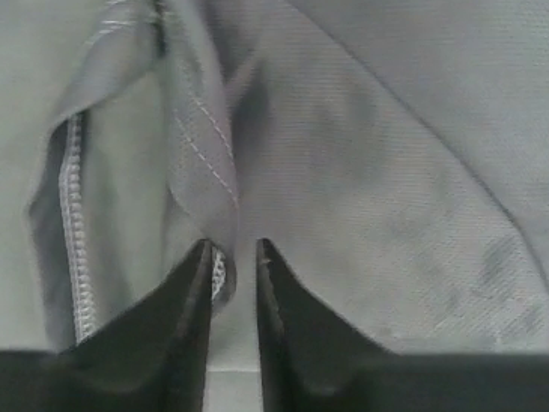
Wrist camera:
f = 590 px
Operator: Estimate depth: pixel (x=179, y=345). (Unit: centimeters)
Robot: Maybe 8.3 centimeters.
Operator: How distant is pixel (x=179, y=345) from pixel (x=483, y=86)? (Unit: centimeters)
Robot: Roughly 12.1 centimeters in a straight line.
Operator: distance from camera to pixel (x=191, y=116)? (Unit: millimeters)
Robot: It's roughly 147 millimeters from the lens.
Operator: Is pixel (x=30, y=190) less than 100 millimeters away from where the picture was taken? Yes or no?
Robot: No.
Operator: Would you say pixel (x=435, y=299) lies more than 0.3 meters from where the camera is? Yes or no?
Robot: No.
